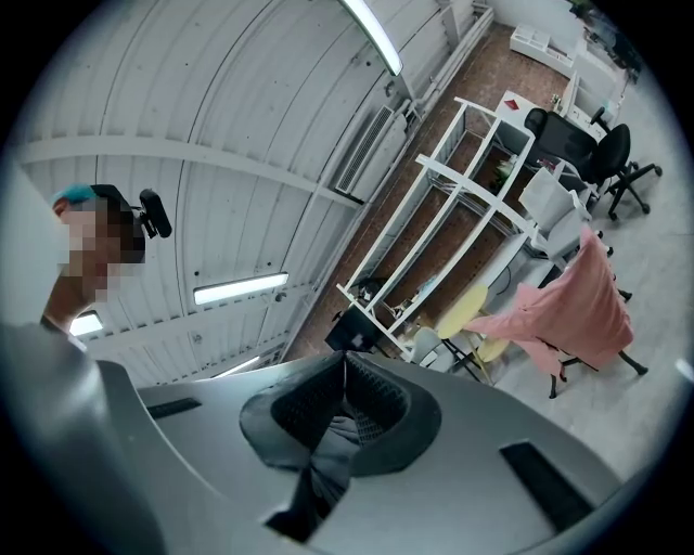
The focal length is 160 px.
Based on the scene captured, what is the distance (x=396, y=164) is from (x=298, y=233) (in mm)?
1845

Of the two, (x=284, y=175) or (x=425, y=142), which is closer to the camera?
(x=284, y=175)

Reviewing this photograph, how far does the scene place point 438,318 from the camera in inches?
87.80

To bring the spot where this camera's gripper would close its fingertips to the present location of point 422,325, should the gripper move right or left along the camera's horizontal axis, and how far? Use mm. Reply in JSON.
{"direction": "right", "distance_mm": 913}

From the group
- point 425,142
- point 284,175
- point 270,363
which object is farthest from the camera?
point 270,363

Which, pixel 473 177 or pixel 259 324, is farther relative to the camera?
pixel 259 324

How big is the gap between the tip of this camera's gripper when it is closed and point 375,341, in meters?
2.754

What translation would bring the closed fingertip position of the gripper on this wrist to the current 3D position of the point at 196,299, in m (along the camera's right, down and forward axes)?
(-1.513, 0.198, 1.210)

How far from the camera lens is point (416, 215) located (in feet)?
7.522

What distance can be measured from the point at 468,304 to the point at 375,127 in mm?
2248

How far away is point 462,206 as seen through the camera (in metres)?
1.939

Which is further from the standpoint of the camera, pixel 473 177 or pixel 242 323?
pixel 242 323

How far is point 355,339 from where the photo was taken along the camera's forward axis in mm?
2749

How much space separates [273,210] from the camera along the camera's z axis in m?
1.829

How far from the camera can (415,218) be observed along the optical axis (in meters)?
2.313

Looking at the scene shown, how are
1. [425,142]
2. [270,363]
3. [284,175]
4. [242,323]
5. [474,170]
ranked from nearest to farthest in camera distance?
[284,175], [474,170], [425,142], [242,323], [270,363]

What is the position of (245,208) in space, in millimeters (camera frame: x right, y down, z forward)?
(-1089, -714, 1538)

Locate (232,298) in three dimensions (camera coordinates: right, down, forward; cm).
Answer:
(-177.6, 36.9, 224.7)

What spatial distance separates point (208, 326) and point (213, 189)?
7.121 ft

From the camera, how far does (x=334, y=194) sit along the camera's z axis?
7.065 ft

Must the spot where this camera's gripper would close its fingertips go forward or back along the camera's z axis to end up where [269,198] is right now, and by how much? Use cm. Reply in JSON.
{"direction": "forward", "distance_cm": 157.1}

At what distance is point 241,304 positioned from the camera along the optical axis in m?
2.417

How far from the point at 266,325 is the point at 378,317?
100.94 inches

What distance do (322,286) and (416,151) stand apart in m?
3.004

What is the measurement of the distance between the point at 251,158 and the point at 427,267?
2580 millimetres

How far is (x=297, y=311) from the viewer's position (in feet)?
13.876

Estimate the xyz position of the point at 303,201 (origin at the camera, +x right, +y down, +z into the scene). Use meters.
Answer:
(-0.584, -0.987, 2.050)
